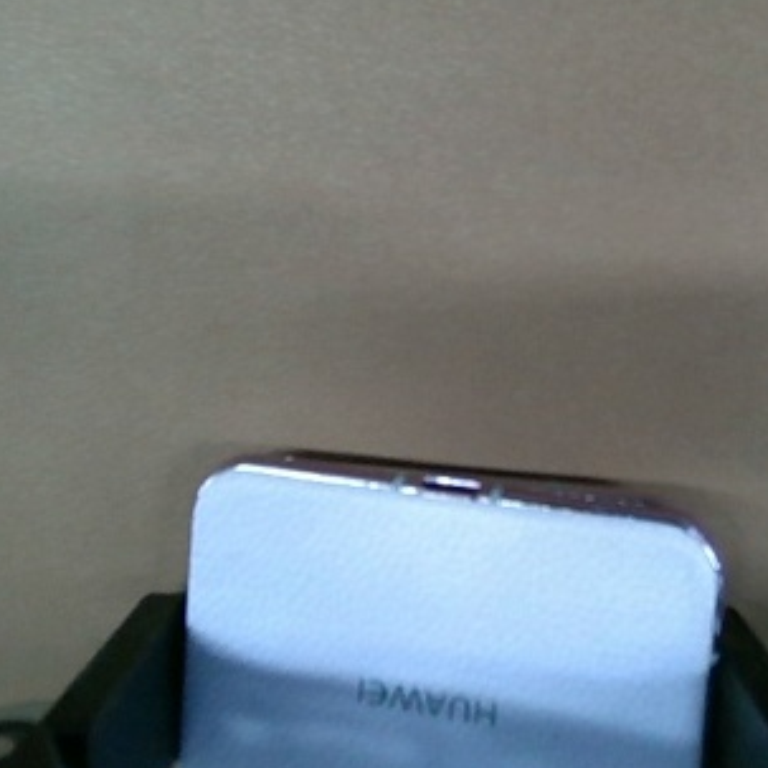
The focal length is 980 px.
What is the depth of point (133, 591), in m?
0.154
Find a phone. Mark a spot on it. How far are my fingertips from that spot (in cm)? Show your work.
Where the fingertips would meet: at (453, 634), depth ≈ 16.4 cm
Phone: at (447, 665), depth ≈ 13.1 cm
Forward = object depth - fingertip depth = 13.1 - 16.4 = -3.3 cm
Right of the fingertips ≈ 0.1 cm
Down from the fingertips ≈ -0.8 cm
Straight-line distance = sqrt(forward^2 + right^2 + down^2) = sqrt((-3.3)^2 + 0.1^2 + (-0.8)^2) = 3.4 cm
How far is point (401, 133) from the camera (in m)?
0.147
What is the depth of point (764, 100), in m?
0.144
